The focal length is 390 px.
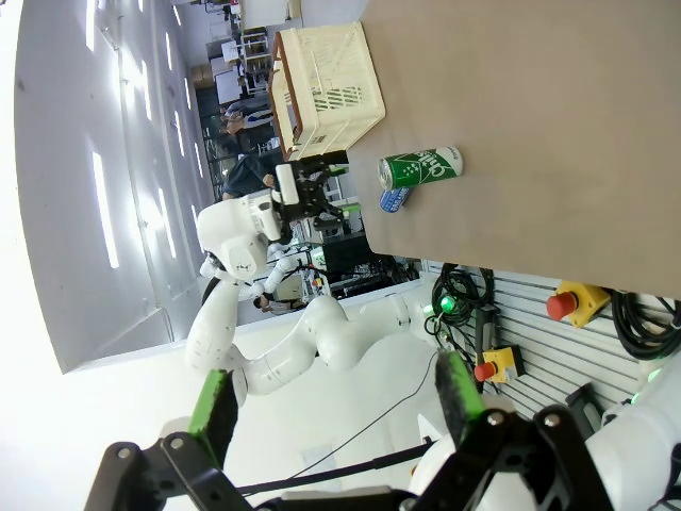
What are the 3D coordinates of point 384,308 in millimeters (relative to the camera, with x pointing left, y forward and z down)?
(-123, 1041, 121)

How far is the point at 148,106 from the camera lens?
4564 mm

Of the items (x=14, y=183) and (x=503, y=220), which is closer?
(x=503, y=220)

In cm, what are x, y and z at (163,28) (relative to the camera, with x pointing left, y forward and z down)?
(292.5, 500.7, -391.1)

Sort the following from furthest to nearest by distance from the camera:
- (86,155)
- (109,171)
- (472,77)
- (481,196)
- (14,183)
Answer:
1. (109,171)
2. (86,155)
3. (14,183)
4. (481,196)
5. (472,77)

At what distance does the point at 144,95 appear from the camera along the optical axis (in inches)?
173.59

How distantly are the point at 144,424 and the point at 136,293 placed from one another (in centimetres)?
194.5

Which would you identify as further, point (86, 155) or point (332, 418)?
point (86, 155)

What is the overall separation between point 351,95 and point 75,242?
266.1 cm

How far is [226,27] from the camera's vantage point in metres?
5.545

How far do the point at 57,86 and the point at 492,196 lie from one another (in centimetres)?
337.4

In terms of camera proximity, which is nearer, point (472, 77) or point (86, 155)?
point (472, 77)

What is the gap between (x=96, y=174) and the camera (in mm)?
2974

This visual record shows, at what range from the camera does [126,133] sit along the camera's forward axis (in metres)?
3.806

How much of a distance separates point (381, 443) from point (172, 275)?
12.893ft

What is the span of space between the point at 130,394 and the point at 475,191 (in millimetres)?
2184

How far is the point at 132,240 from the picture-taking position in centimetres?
371.8

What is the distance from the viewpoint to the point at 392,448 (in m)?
1.901

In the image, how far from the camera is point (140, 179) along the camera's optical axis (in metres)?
4.132

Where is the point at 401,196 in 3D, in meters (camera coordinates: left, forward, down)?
(-0.138, 0.836, -0.151)

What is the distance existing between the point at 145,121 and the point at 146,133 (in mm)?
174

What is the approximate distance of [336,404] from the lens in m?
1.895

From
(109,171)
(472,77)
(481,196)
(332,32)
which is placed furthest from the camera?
(109,171)
